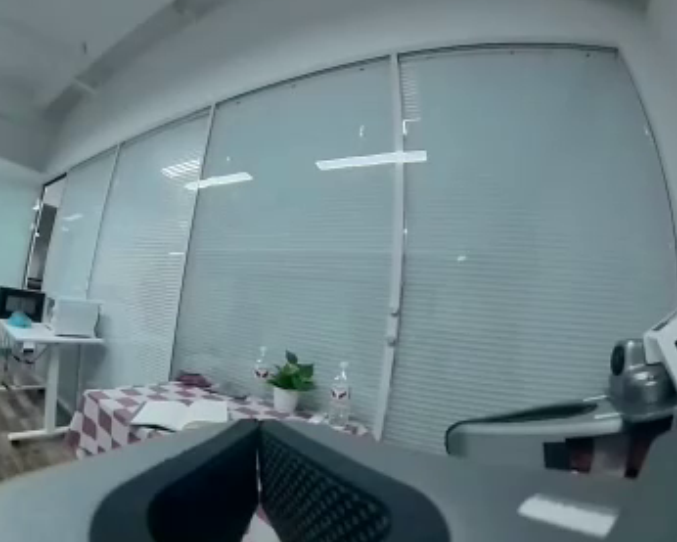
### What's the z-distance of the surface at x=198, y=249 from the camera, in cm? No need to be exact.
148

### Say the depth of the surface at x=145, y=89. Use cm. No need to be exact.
202

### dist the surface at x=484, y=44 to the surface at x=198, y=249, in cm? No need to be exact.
177

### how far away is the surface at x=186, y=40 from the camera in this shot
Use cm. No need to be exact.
198

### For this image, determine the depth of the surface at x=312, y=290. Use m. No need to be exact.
1.24

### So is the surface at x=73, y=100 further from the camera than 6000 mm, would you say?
no

